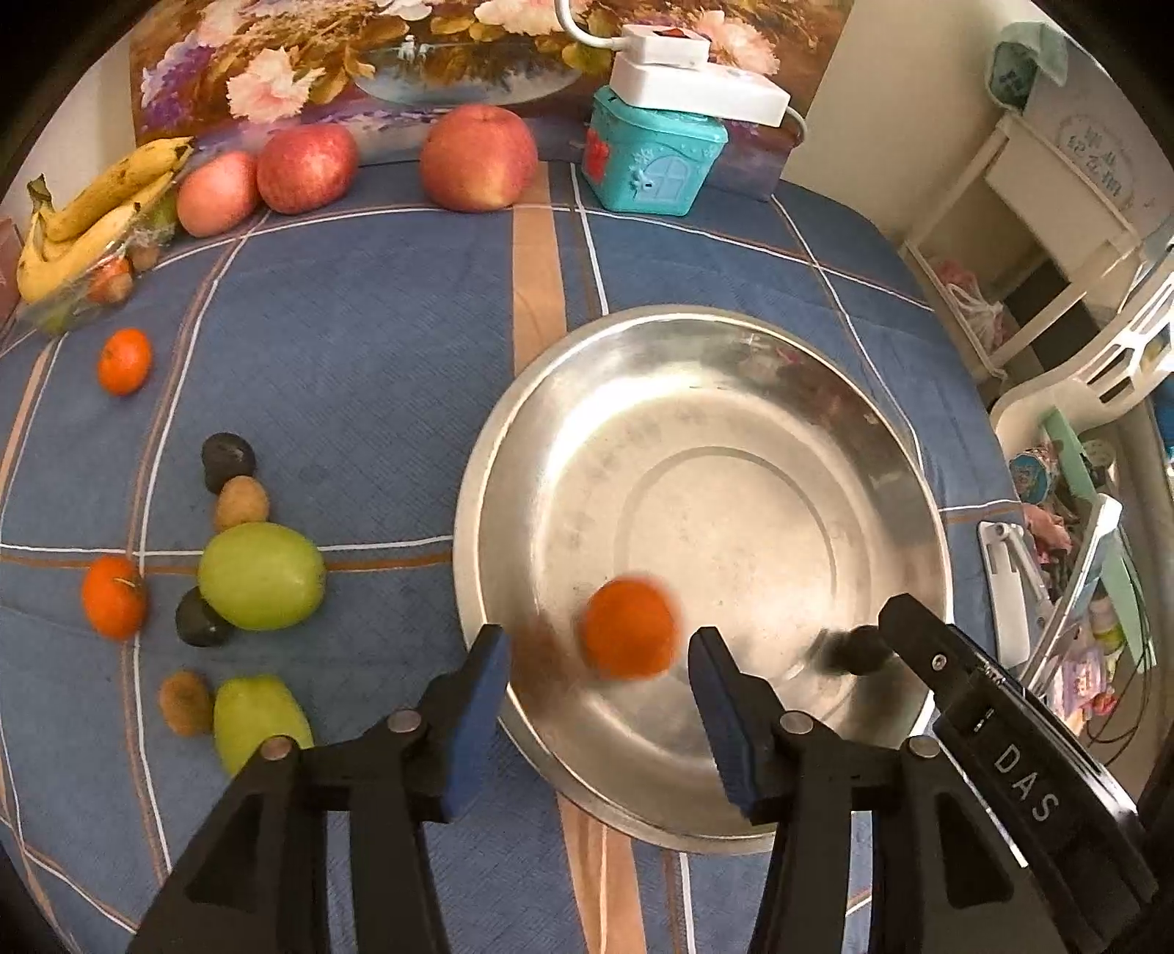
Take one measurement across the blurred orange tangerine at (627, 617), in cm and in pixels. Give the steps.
Real size ≈ 3.7 cm
Endpoints: (626, 575), (630, 680)
Apparent size = √((630 − 626)² + (680 − 575)²) = 105 px
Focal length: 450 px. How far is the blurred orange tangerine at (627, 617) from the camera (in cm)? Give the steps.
Distance from the camera = focal length × real size / apparent size = 450 × 3.7 / 105 = 15.9 cm
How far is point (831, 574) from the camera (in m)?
0.197
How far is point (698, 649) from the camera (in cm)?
10.5
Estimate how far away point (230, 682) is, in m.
0.106
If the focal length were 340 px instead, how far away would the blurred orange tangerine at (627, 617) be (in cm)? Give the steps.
Distance from the camera = focal length × real size / apparent size = 340 × 3.7 / 105 = 12.0 cm
